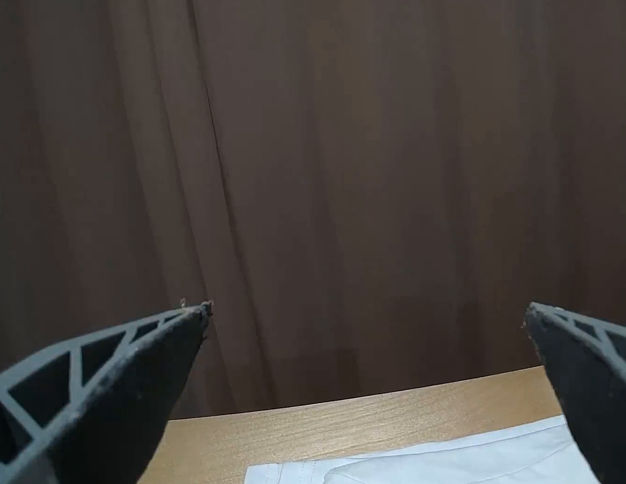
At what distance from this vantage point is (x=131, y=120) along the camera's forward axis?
0.83 metres

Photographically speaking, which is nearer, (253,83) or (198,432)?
(198,432)

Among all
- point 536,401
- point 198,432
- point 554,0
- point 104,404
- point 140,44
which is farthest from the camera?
point 140,44

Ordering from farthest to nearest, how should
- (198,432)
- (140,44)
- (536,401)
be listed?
(140,44) → (198,432) → (536,401)

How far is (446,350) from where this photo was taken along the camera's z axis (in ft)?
3.08

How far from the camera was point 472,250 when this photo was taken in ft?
2.82

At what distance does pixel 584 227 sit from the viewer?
0.82 meters

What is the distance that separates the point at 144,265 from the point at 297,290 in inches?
11.94

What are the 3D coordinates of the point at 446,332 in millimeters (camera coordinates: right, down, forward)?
(272, 191, 924)

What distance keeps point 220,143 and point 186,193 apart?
0.12m

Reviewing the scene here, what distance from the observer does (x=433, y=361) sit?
948 millimetres

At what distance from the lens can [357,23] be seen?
2.430 feet

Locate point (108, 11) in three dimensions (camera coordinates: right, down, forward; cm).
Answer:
(-37.7, -40.7, 77.7)

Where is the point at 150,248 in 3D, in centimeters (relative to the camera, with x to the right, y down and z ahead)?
(-31.7, 1.4, 90.4)

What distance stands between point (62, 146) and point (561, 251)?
99.1 cm

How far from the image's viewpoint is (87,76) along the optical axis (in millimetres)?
816

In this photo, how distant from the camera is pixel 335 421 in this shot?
361 millimetres

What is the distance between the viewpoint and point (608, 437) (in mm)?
73

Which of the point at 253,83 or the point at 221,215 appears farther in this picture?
the point at 221,215

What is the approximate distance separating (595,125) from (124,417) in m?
0.91

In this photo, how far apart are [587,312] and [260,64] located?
2.705 ft

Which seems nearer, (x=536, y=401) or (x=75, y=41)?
(x=536, y=401)

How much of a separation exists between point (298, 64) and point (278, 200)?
0.825ft
